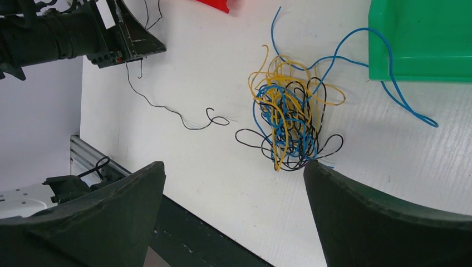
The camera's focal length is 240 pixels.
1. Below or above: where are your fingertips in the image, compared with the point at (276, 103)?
below
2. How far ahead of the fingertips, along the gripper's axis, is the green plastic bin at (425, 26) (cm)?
13.2 cm
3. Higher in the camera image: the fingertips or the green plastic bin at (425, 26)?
the green plastic bin at (425, 26)
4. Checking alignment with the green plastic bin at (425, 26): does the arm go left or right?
right
